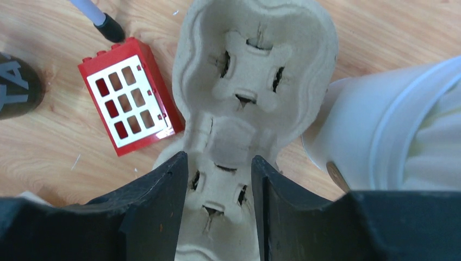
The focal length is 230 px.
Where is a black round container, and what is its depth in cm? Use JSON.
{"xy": [21, 87], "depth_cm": 22.2}
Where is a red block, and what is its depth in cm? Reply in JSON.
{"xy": [120, 73], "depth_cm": 21.6}
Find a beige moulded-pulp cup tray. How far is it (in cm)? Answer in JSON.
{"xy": [255, 60], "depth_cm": 19.7}
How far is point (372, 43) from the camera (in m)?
0.232
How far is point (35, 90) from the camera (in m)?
0.241
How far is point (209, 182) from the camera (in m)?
0.220
